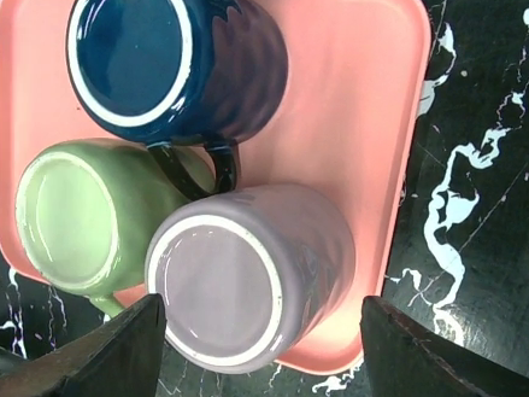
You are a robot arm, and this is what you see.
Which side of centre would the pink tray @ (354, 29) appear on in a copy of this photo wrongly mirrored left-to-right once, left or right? Left
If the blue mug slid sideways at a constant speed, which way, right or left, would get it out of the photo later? Right
